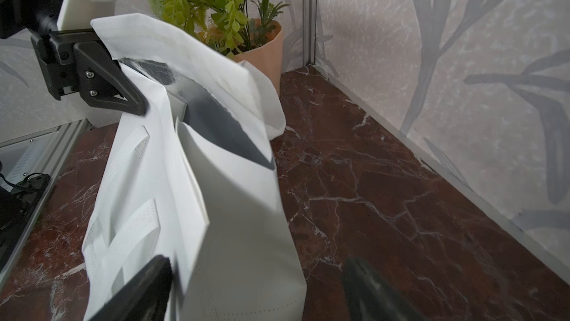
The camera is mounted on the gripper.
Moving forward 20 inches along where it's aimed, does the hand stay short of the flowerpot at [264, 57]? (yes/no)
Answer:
No.
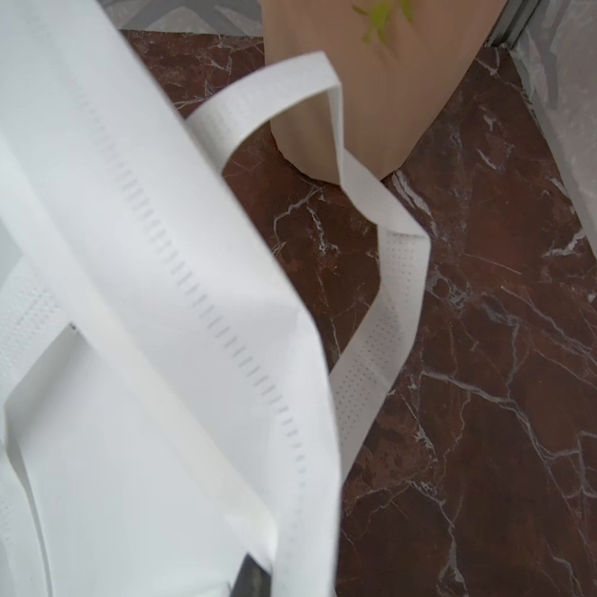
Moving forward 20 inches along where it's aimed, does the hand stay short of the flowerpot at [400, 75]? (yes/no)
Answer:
No.
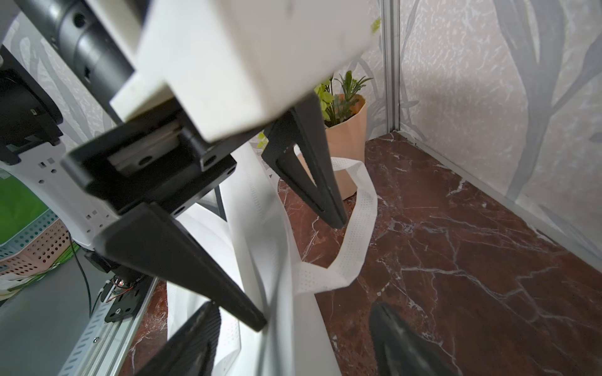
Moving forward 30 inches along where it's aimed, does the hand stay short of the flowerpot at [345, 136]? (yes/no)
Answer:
No.
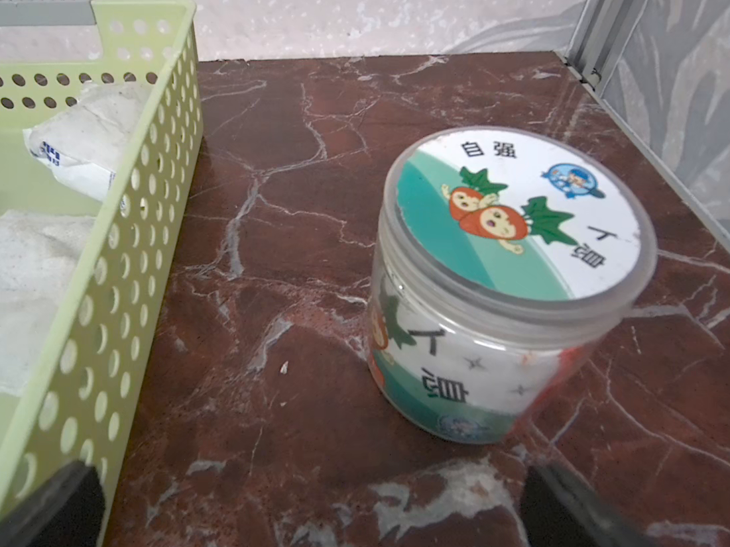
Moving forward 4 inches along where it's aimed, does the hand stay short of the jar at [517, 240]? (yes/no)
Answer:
No.
